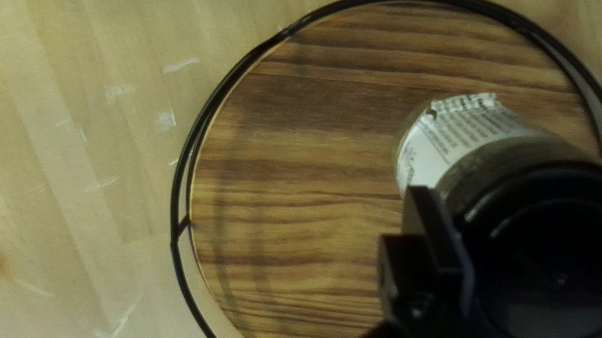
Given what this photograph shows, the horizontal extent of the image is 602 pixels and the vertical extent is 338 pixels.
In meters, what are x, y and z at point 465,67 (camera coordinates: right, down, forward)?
(0.084, -0.051, 0.315)

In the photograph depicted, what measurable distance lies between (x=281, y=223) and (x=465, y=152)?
0.169m

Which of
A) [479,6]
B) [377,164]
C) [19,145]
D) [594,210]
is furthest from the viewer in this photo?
[19,145]

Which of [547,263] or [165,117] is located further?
[165,117]

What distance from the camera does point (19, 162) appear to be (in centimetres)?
35.3

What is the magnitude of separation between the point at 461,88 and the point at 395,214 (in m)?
0.075

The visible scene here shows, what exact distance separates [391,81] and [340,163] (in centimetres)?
5.0

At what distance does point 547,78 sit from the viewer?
317mm

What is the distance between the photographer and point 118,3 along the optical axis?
33.1 cm

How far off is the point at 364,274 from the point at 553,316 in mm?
195

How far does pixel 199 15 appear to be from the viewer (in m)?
0.333

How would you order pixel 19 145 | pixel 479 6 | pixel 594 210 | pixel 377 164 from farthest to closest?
pixel 19 145
pixel 377 164
pixel 479 6
pixel 594 210

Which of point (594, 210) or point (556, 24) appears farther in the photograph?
point (556, 24)

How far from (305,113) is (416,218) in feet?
0.623

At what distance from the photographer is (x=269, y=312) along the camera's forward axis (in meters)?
0.350

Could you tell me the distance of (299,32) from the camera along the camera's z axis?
31.2 cm

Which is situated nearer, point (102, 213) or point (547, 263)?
point (547, 263)

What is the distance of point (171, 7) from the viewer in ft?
1.090

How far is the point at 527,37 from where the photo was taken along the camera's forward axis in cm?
31.2

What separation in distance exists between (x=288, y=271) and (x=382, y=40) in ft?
0.443

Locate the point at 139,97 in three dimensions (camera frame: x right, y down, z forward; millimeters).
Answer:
(-89, -39, 344)

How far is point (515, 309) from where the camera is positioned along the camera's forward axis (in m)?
0.153

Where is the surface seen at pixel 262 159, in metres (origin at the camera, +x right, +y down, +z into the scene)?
(-0.020, -0.005, 0.327)
